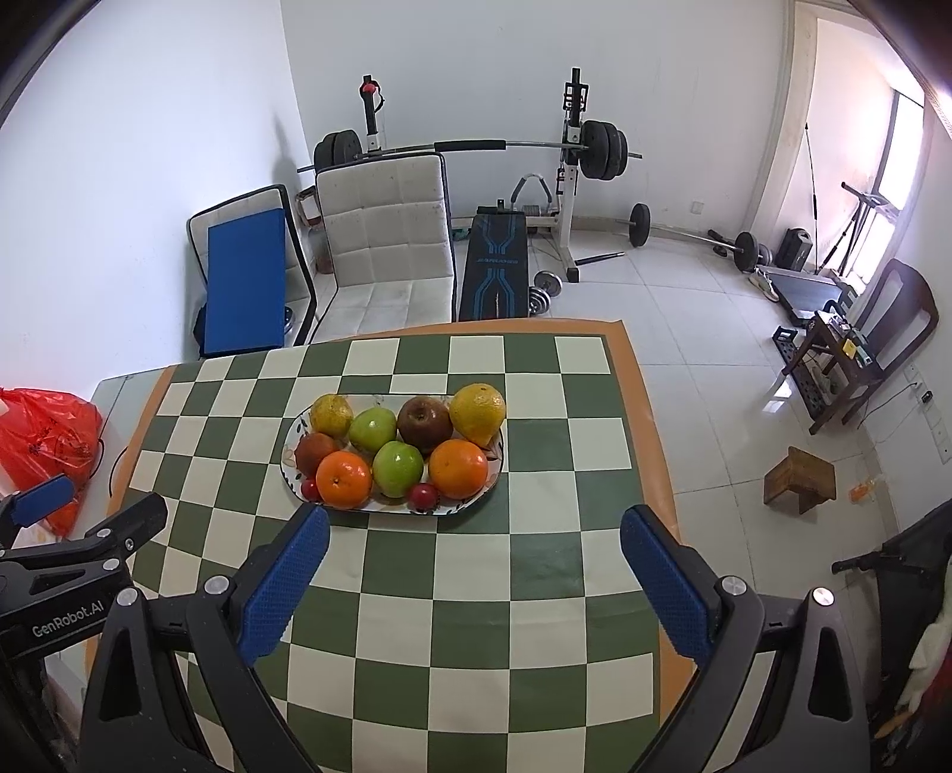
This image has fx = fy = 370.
**Given a maximum jaw aperture of 3 cm, is the green apple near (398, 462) too wide to be grasped between the jaws? Answer yes or no.**
Yes

**Quick one: the big orange near (457, 462) wider than 20 cm? Answer yes or no.**
No

**Relative to the plate near (378, 503), where is the green apple near (398, 462) along the camera's left/right, up/down and forward/back axes?**
Right 2.7 cm, up 4.9 cm and back 1.0 cm

